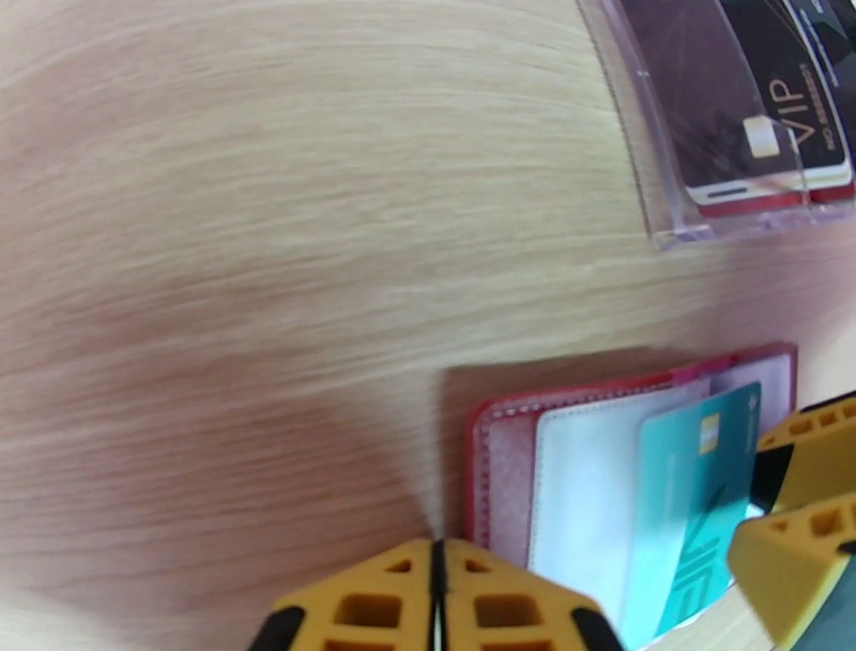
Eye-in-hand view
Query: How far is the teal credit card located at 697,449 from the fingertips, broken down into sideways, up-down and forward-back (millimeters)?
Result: 70 mm right, 9 mm up, 19 mm forward.
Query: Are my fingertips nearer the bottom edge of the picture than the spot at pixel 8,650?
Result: No.
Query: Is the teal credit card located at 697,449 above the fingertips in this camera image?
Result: Yes.
